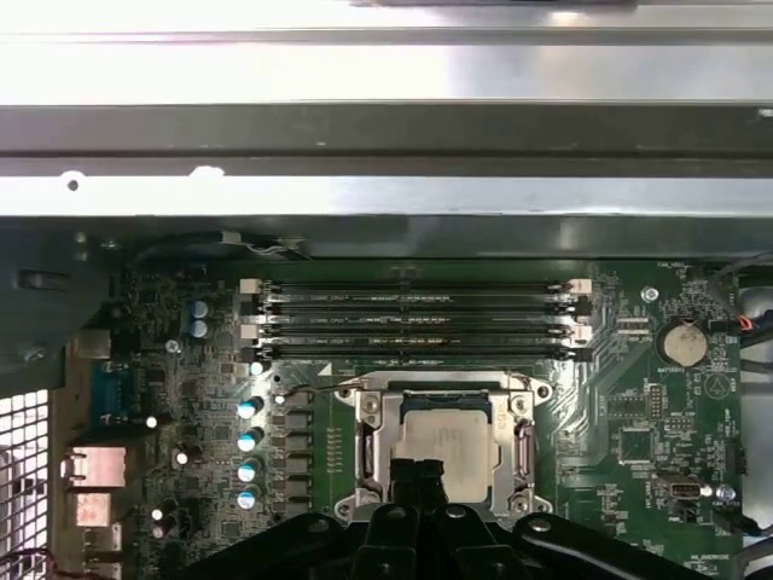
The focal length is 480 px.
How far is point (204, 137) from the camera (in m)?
0.079
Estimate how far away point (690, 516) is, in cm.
22.4
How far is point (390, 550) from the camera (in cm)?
9.5
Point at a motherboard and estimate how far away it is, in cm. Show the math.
Position in the image: (570, 387)
Endpoints: (92, 419), (739, 416)
Size in pixels = sqrt((739 - 92)^2 + (419 - 416)^2) = 647 px
Physical size ≈ 30.4 cm
Distance = focal length * physical size / size in pixels = 480 * 30.4 / 647 = 22.6 cm
